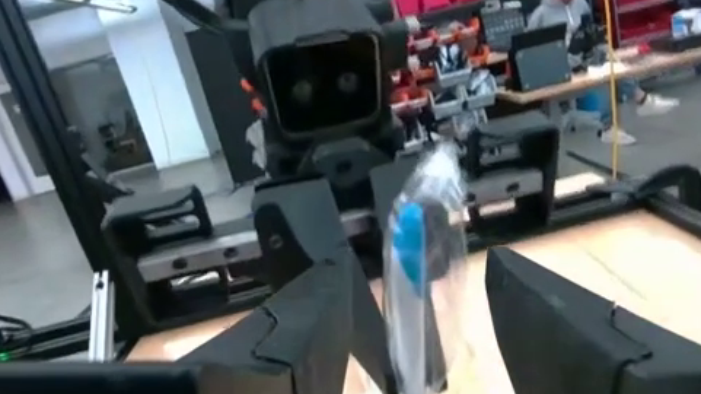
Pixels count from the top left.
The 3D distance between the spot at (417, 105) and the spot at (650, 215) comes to 162 centimeters.
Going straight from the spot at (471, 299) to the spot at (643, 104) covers 369 centimeters.
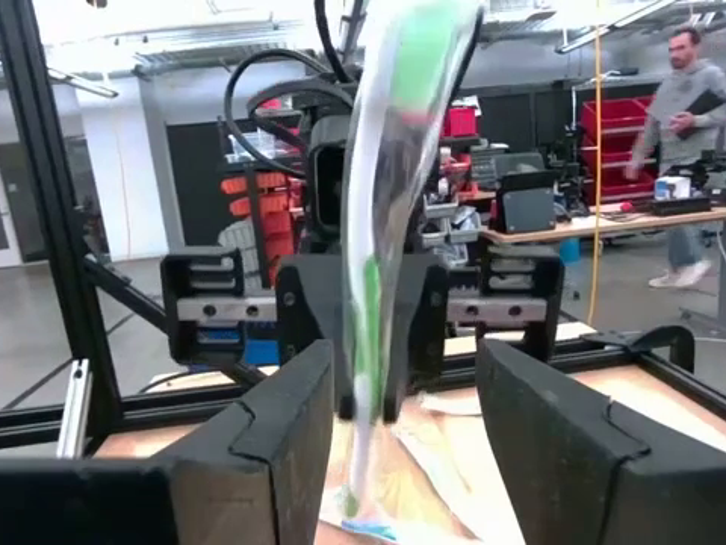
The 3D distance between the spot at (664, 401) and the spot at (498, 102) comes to 478 centimeters.
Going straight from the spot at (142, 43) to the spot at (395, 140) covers 556 centimeters.
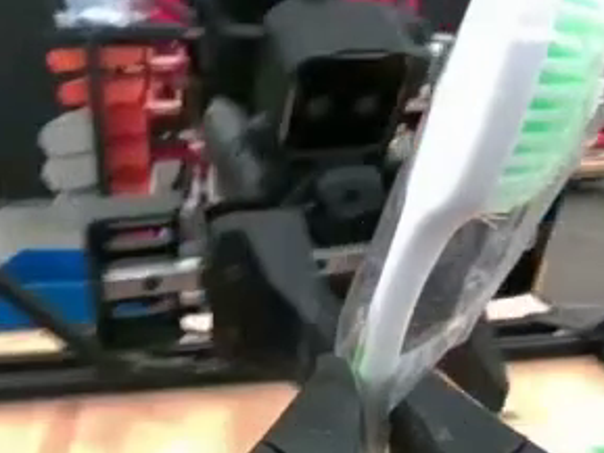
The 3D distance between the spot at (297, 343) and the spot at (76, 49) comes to 252 centimeters.
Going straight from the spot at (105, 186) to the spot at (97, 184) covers 4 centimeters.
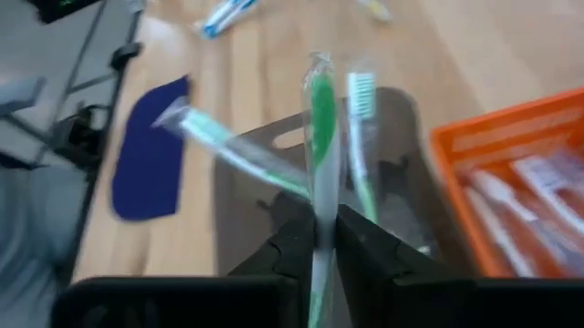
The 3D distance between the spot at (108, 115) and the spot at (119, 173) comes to 11 centimeters.
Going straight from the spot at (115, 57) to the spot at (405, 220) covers 49 centimeters.
